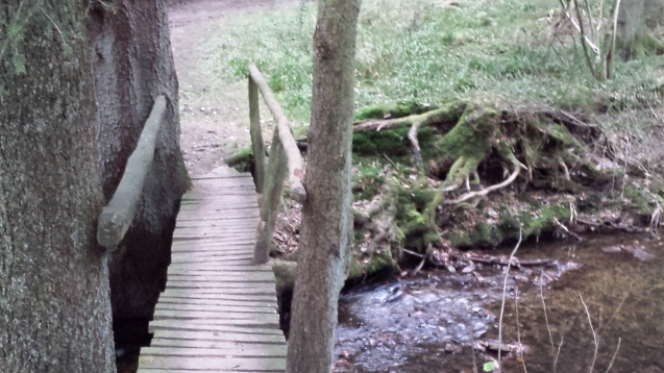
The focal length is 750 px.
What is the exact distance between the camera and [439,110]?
1189 cm

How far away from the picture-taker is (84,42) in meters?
3.80

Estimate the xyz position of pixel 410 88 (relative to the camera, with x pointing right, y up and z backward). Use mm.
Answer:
(1372, 1743, -13675)

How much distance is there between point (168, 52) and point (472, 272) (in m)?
4.85

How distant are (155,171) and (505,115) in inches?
237

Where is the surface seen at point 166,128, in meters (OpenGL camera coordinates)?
(-1.79, 0.63, -8.06)

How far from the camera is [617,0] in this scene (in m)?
14.5

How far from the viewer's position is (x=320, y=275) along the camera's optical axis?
4.41 meters

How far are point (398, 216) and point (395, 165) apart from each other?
46.1 inches

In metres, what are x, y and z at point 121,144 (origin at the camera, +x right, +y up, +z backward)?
(-2.18, 0.44, -7.68)

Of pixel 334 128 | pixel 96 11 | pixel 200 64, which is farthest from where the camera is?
pixel 200 64

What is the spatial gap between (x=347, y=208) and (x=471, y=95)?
28.9 ft

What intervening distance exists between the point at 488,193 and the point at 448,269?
71.8 inches

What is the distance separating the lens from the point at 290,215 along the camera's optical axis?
10.0 m

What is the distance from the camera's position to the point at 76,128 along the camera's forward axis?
3.75 meters

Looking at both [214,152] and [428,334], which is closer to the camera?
[428,334]

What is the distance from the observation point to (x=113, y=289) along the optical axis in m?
8.10

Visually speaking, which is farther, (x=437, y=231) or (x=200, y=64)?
(x=200, y=64)

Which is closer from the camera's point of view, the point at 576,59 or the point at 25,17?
the point at 25,17

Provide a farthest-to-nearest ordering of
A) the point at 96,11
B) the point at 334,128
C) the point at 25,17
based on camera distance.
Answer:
the point at 96,11, the point at 334,128, the point at 25,17

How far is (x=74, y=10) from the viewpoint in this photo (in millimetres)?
3735

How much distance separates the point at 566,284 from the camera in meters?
9.53

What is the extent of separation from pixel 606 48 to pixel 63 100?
12.4 meters
